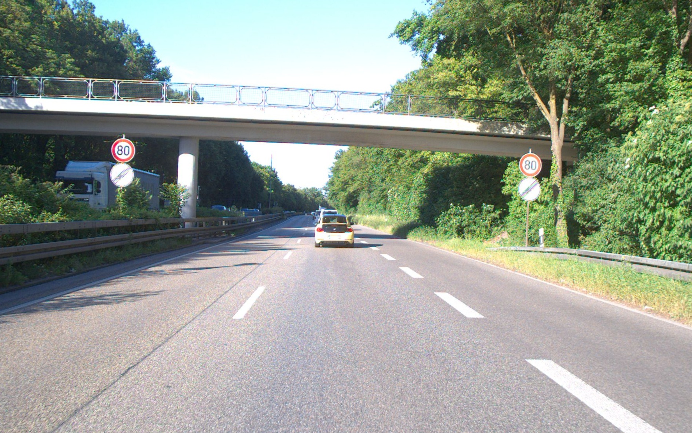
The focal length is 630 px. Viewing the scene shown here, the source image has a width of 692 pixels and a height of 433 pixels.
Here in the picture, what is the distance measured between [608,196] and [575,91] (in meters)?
6.93

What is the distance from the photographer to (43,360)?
6.58 meters

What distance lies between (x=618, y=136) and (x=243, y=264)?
13.3m

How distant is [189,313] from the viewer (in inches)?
385

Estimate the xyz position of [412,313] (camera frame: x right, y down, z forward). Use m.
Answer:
(1.07, 1.47, 10.04)

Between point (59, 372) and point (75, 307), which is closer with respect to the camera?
point (59, 372)

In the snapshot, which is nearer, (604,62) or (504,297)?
(504,297)

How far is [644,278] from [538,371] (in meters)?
6.04

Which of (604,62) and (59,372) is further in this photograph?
(604,62)

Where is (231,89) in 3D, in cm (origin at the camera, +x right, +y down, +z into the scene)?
(-559, -591, 3070)

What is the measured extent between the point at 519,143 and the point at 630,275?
21980mm

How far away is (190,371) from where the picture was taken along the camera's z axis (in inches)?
246

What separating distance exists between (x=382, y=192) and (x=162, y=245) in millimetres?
56216

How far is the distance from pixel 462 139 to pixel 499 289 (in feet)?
66.7

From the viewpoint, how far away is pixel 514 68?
2427 centimetres

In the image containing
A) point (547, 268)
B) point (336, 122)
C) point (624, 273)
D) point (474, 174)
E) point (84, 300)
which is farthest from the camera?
point (474, 174)

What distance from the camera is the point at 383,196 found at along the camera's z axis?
7976cm

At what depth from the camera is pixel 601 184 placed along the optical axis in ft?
76.5

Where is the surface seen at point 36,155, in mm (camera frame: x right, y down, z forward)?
(-24797, -4601, 50370)

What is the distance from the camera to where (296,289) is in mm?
13023

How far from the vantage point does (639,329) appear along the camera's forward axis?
29.4 ft

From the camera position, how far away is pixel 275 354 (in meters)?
7.06

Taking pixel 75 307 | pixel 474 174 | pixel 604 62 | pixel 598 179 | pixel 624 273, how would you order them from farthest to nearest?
pixel 474 174
pixel 598 179
pixel 604 62
pixel 624 273
pixel 75 307
